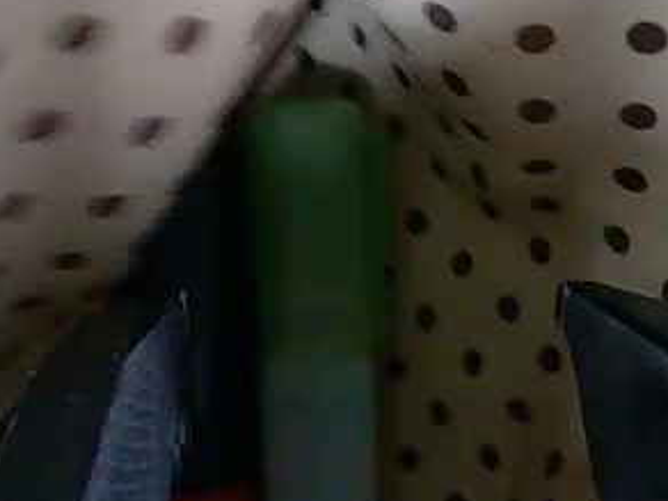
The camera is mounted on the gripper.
- Where along the depth axis is the green marker located at (316, 380), counting from the camera, in millimetres?
- Maybe 117 millimetres.
- Estimate how far from the lens the spot at pixel (307, 241) is. In millimetres, please.
- Depth: 115 millimetres.
- Say the depth of the spot at pixel (67, 14). In millimetres, please.
- Roughly 69 millimetres from the viewpoint.
- How much distance lies between the green marker located at (316, 380) and the spot at pixel (67, 14), point to point, in millimetres?
- approx 62 millimetres
- Does the spot at pixel (147, 417) lie beyond 200 millimetres of the camera? (Y/N)
- N
- I need to know if the spot at pixel (433, 21) is closer than 50 millimetres to the camera. (Y/N)
- N
- whether the spot at pixel (440, 390) is farther from the viewer than the spot at pixel (655, 241)
(Y/N)
- Y
- Estimate the camera's range to the spot at pixel (595, 470). In millimetres, please.
- Roughly 98 millimetres.
